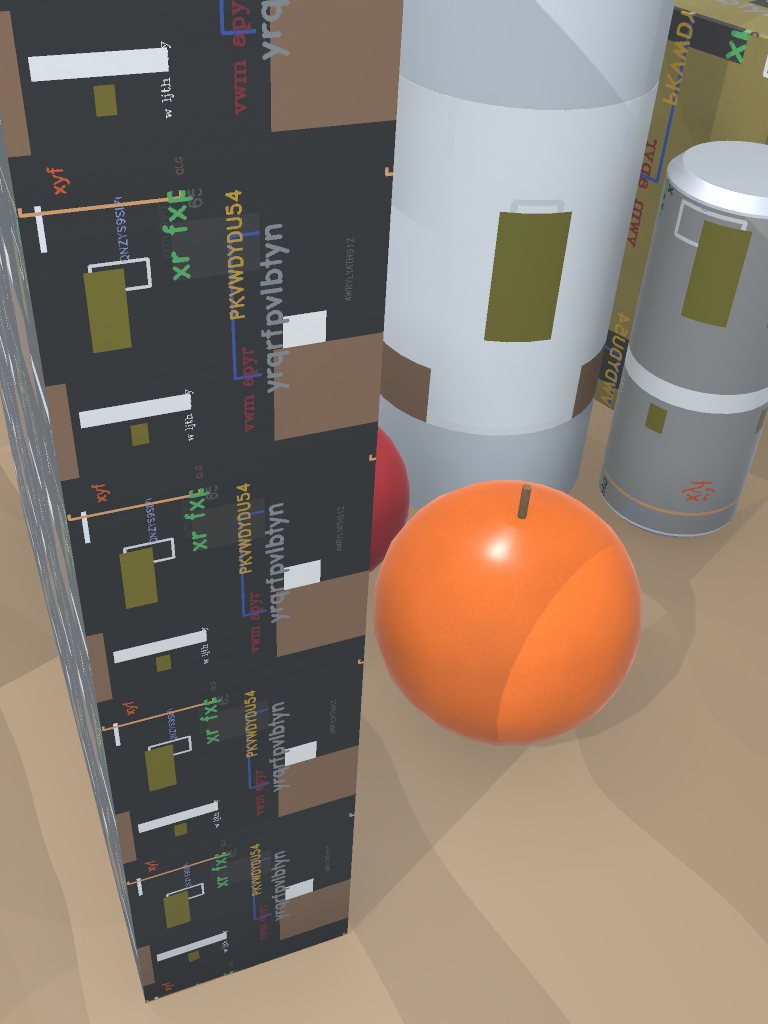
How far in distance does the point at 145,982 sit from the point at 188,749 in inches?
3.21

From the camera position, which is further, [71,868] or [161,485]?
[71,868]

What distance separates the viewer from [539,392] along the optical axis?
1.277ft

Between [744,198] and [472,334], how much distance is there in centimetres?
9.3

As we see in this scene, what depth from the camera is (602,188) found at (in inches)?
13.71

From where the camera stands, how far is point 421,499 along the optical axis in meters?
0.423

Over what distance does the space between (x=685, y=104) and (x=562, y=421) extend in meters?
0.120

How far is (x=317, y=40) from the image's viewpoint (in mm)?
145

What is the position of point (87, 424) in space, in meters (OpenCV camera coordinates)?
(-0.044, -0.013, 0.167)

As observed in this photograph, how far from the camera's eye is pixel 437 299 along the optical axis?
0.370 m

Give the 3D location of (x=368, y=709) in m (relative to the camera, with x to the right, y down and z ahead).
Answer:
(-0.005, 0.061, 0.349)

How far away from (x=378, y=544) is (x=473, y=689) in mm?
78

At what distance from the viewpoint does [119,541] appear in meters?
0.183

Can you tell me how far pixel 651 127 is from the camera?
0.415m

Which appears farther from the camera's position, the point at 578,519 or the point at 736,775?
the point at 736,775

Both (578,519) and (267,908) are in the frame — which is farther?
(578,519)

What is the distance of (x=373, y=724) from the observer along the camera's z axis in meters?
0.345
